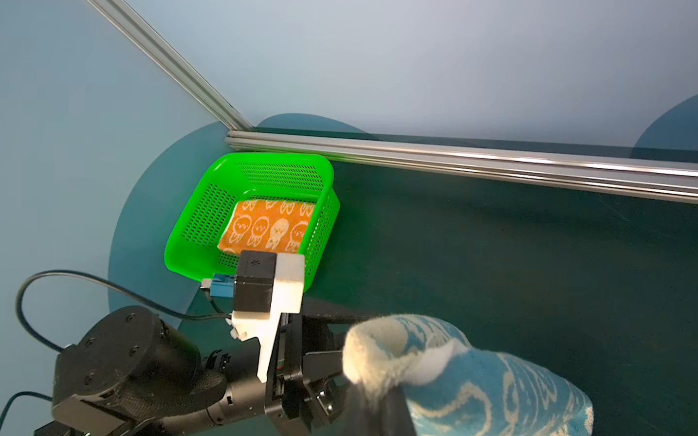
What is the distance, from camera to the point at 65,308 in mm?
638

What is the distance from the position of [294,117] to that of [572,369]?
62.4cm

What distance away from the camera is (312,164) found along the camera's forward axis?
623 millimetres

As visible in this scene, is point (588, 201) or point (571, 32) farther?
point (588, 201)

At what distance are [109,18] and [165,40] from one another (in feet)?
0.286

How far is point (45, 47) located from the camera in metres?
0.553

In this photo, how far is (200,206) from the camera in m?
0.762

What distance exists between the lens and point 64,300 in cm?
63.4

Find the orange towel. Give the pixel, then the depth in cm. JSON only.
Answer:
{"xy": [271, 226], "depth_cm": 69.9}

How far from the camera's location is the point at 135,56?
0.646 m

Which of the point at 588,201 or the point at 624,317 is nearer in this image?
the point at 624,317

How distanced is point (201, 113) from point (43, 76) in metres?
0.263

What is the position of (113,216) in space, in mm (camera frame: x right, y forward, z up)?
(-459, 669, 3)

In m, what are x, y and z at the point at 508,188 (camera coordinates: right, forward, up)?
(0.255, 0.504, 0.045)

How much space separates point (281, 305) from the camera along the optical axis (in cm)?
22.9

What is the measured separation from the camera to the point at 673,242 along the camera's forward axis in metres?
0.372

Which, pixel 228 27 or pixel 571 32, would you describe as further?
pixel 228 27

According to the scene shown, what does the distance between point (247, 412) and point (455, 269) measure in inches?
13.50
